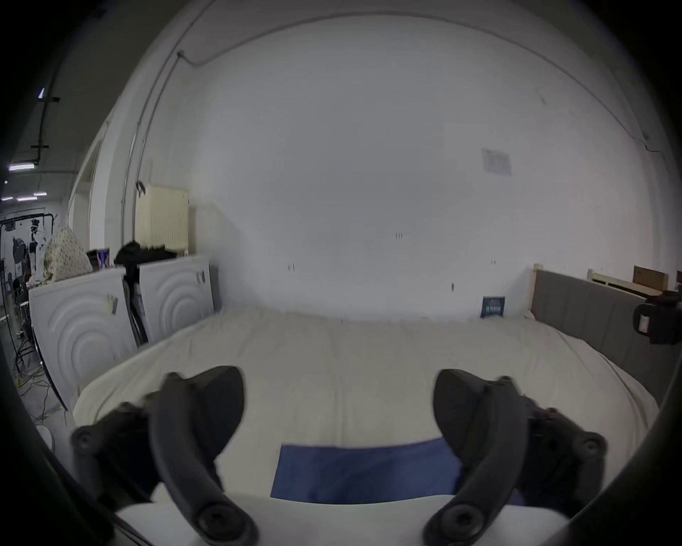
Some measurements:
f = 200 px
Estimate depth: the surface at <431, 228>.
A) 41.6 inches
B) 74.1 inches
A
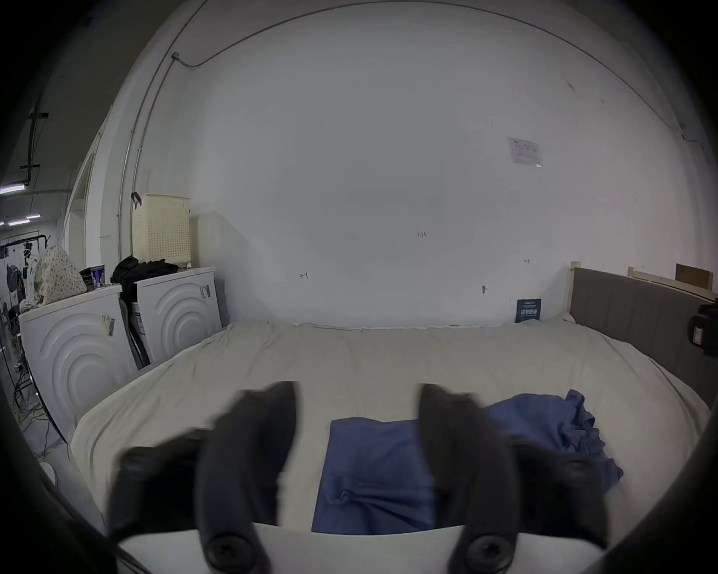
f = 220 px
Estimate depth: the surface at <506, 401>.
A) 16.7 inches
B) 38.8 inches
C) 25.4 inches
A
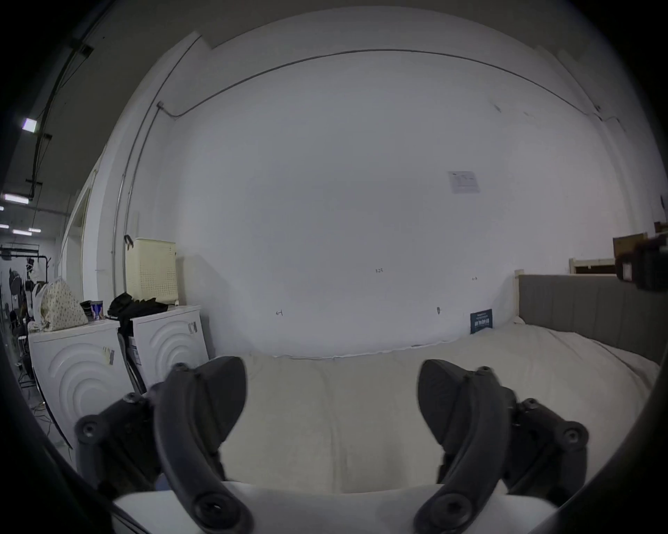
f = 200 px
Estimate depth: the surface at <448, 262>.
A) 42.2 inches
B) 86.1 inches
A
